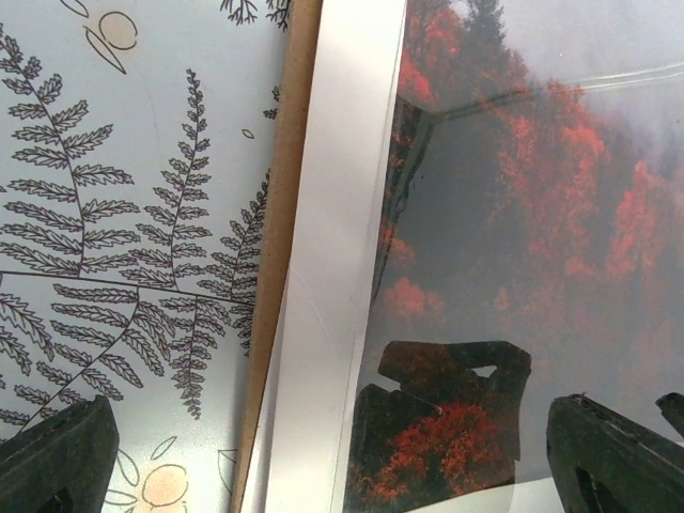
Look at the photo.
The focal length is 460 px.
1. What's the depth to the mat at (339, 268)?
From where the picture was taken, the mat at (339, 268) is about 12.1 centimeters away.
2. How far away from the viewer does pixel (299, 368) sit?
Pixel (299, 368) appears at a camera distance of 11.8 centimeters.
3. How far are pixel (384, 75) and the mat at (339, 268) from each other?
Between pixel (384, 75) and the mat at (339, 268), the distance is 5.3 centimeters.
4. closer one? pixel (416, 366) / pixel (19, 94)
In this photo, of pixel (416, 366) and pixel (19, 94), the one closer to the camera is pixel (19, 94).
